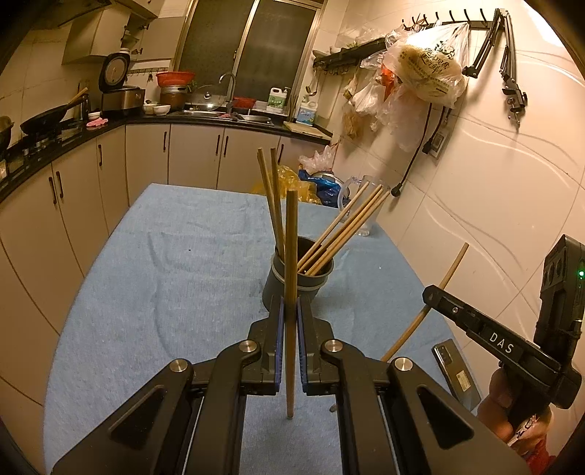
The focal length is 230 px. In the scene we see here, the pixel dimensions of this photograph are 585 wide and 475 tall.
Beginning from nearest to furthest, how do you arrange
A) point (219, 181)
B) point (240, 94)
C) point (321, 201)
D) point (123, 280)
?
point (123, 280)
point (321, 201)
point (219, 181)
point (240, 94)

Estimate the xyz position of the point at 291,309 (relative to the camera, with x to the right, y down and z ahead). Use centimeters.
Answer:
(0.0, 3.4, 11.2)

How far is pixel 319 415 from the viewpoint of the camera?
0.686ft

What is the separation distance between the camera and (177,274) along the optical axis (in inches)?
12.80

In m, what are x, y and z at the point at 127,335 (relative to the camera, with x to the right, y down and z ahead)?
(-0.211, 0.119, 0.216)

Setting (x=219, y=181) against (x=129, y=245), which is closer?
(x=129, y=245)

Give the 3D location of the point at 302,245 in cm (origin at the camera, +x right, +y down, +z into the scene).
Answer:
(1.7, 0.4, 32.2)

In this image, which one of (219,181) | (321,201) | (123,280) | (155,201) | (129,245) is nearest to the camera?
(123,280)

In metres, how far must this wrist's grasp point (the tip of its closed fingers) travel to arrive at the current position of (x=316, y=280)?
0.147

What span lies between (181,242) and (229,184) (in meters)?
1.187

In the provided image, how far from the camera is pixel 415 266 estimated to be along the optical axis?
66.3cm

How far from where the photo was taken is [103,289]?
24.8 centimetres

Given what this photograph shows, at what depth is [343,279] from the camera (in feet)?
1.395

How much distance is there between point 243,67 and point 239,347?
82.07 inches

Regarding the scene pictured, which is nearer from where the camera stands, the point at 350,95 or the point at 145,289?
the point at 145,289

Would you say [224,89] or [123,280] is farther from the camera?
[224,89]

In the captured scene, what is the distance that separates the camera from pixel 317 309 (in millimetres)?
351

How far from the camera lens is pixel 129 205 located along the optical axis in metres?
1.400

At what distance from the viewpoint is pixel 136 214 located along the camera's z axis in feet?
1.336

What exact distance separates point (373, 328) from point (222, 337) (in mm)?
242

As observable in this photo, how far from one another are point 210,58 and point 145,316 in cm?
202.3

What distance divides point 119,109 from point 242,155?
3.095 ft

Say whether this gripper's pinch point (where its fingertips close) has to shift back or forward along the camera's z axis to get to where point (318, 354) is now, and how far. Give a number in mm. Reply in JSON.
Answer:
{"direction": "back", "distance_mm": 58}

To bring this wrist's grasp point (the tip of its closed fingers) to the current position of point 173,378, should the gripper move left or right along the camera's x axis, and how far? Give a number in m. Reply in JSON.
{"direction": "left", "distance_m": 0.036}

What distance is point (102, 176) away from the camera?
3.039 feet

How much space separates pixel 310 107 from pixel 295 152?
0.528 m

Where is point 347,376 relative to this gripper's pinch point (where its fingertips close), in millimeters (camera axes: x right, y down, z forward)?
(18, 6, -72)
